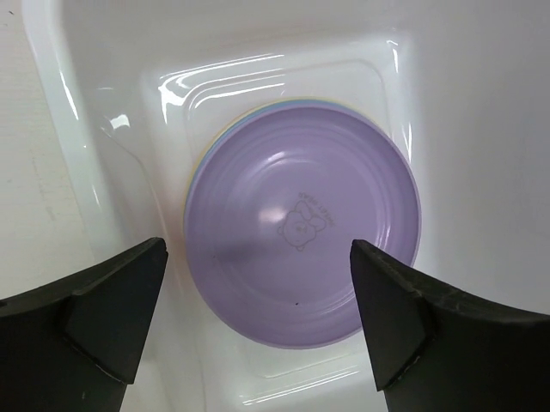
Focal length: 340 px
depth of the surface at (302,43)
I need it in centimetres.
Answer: 31.0 centimetres
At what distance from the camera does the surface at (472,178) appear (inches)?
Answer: 11.8 inches
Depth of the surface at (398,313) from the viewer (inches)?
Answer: 3.7 inches
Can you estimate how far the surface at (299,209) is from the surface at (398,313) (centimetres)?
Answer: 19.2 centimetres
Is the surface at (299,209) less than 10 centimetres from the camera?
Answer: no
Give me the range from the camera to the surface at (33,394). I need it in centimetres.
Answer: 7.3 centimetres
